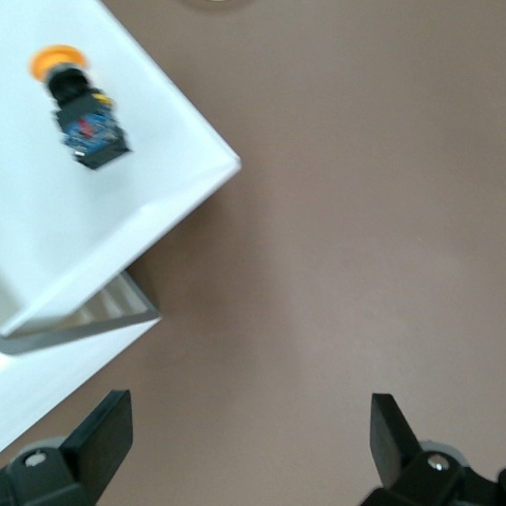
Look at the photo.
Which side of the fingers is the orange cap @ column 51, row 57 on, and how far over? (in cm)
About 14.9 centimeters left, I think.
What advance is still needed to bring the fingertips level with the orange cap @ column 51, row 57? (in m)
0.142 meters forward.
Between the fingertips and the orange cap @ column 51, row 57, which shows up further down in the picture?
The fingertips are further down in the picture.
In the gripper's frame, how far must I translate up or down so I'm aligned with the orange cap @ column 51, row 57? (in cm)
Shift 18.2 centimeters up.
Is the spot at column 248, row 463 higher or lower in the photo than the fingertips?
In the photo, the spot at column 248, row 463 appears lower than the fingertips.
